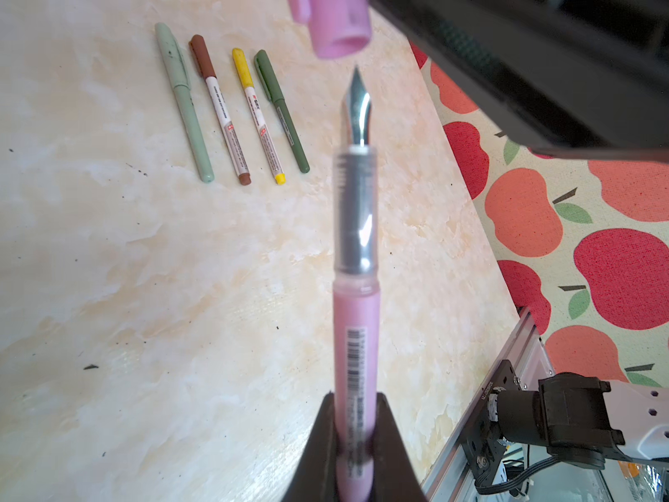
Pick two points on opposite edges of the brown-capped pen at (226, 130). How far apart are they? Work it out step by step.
Real span ≈ 14.3 cm
Edges: (194, 35), (245, 185)
Span in the image = √((245 − 194)² + (185 − 35)²) = 158 px
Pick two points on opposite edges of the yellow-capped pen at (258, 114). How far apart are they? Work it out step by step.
Real span ≈ 14.4 cm
Edges: (236, 48), (281, 184)
Span in the image = √((281 − 236)² + (184 − 48)²) = 143 px
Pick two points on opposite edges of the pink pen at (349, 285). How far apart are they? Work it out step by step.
Real span ≈ 1.1 cm
Edges: (333, 285), (379, 285)
Span in the image = 379 − 333 = 46 px
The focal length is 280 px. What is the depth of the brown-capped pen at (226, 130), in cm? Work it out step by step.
Distance = focal length × real span ÷ span in the image = 280 × 14.3 ÷ 158 = 25.3 cm
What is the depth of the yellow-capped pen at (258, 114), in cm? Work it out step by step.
Distance = focal length × real span ÷ span in the image = 280 × 14.4 ÷ 143 = 28.2 cm
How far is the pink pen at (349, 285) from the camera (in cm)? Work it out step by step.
Distance = focal length × real span ÷ span in the image = 280 × 1.1 ÷ 46 = 6.7 cm
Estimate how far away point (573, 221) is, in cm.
56.6
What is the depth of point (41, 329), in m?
0.155
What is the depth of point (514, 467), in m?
0.404
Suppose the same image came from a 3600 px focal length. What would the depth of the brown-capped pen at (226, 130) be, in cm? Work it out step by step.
Distance = focal length × real span ÷ span in the image = 3600 × 14.3 ÷ 158 = 325.8 cm
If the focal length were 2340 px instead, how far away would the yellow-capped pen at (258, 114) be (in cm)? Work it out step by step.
Distance = focal length × real span ÷ span in the image = 2340 × 14.4 ÷ 143 = 235.6 cm
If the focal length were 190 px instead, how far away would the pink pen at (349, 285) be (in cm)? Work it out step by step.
Distance = focal length × real span ÷ span in the image = 190 × 1.1 ÷ 46 = 4.5 cm
